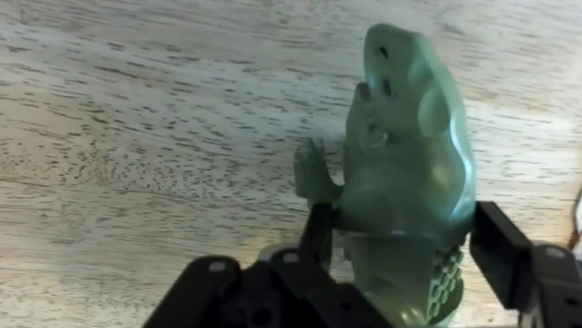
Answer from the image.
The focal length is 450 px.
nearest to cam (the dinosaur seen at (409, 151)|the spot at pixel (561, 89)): The dinosaur seen at (409, 151).
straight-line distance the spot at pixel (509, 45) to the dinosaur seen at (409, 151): 7.6 cm.
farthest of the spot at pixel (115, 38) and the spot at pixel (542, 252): The spot at pixel (115, 38).
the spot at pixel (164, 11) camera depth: 17.3 cm.
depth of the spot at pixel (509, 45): 17.7 cm.
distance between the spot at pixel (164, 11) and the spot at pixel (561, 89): 16.4 cm.
